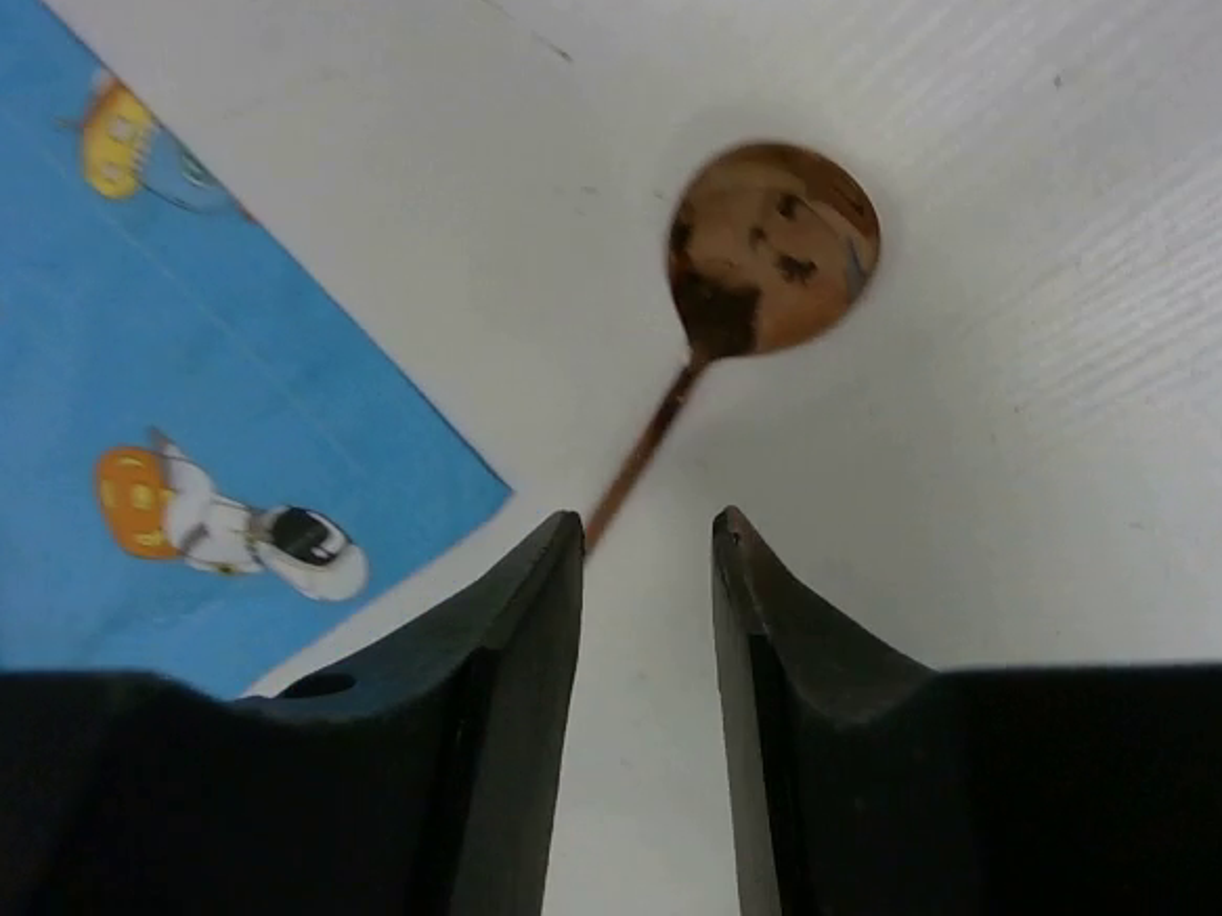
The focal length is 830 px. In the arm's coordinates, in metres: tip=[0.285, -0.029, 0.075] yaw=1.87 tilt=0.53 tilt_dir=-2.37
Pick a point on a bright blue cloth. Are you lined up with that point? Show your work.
Bright blue cloth: pixel (151, 313)
Where the gripper would land: (711, 410)
Offset right in the image ~ -0.148 m
Offset up in the image ~ 0.018 m
Image right, in the arm's axes = (cos(yaw), sin(yaw)) = (cos(1.87), sin(1.87)) = (-0.295, 0.956)
Image up, in the arm's axes = (-sin(yaw), cos(yaw)) = (-0.956, -0.295)
Move = offset right * image right + offset up * image up = -0.148 * (-0.295, 0.956) + 0.018 * (-0.956, -0.295) = (0.026, -0.147) m
New position = tip + move = (0.285, -0.029) + (0.026, -0.147) = (0.311, -0.176) m
Length of the move = sqrt(0.026**2 + (-0.147)**2) = 0.149 m
Lined up (within 0.02 m)? 0.149 >= 0.02, so no
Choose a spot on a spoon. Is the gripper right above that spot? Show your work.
Spoon: pixel (776, 233)
Where the gripper would land: (711, 410)
Offset right in the image ~ 0.014 m
Offset up in the image ~ 0.043 m
Image right, in the arm's axes = (cos(yaw), sin(yaw)) = (cos(1.87), sin(1.87)) = (-0.295, 0.956)
Image up, in the arm's axes = (-sin(yaw), cos(yaw)) = (-0.956, -0.295)
Move = offset right * image right + offset up * image up = 0.014 * (-0.295, 0.956) + 0.043 * (-0.956, -0.295) = (-0.045, 0.001) m
New position = tip + move = (0.285, -0.029) + (-0.045, 0.001) = (0.240, -0.028) m
Length of the move = sqrt((-0.045)**2 + 0.001**2) = 0.045 m
Lined up (within 0.02 m)? 0.045 >= 0.02, so no
